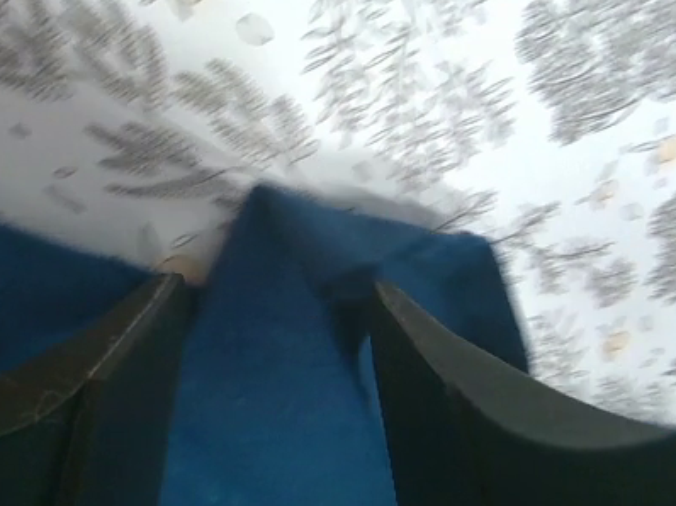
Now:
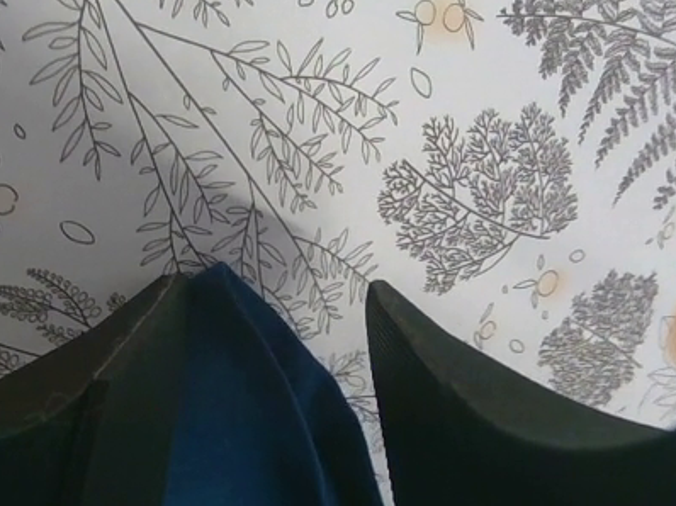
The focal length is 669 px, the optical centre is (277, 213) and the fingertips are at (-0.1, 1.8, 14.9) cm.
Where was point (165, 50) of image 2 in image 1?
out of view
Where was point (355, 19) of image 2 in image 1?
out of view
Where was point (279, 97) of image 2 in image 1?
out of view
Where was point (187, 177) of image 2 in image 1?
out of view
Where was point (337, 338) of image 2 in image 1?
[474, 174]
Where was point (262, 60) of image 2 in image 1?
out of view
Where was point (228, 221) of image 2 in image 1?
[384, 38]
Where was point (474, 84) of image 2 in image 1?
out of view
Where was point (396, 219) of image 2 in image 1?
[532, 59]
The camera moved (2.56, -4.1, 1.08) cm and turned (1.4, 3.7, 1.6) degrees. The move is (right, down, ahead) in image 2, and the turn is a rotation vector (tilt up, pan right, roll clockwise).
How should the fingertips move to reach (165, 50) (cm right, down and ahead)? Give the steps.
Match in image 1: out of view, so can't triangulate
Depth ≈ 13.5 cm
Right of the camera = (x - centre x) · depth / focal length = (165 - 277) · 13.5 / 669 = -2.3 cm
Down from the camera = (y - centre y) · depth / focal length = (50 - 213) · 13.5 / 669 = -3.3 cm
From the fingertips = (right, down, depth) - fingertips = (-2.3, -3.3, 13.5) - (-0.1, 1.8, 14.9) = (-2.2, -5.1, -1.4) cm
Would closing now pinch that exact spot? no
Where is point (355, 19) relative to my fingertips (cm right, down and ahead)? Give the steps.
Match in image 1: out of view, so can't triangulate
Depth ≈ 15.1 cm
Right of the camera = (x - centre x) · depth / focal length = (355 - 277) · 15.1 / 669 = 1.8 cm
Down from the camera = (y - centre y) · depth / focal length = (19 - 213) · 15.1 / 669 = -4.4 cm
From the fingertips = (right, down, depth) - fingertips = (1.8, -4.4, 15.1) - (-0.1, 1.8, 14.9) = (1.9, -6.2, 0.2) cm
Would closing now pinch that exact spot? no
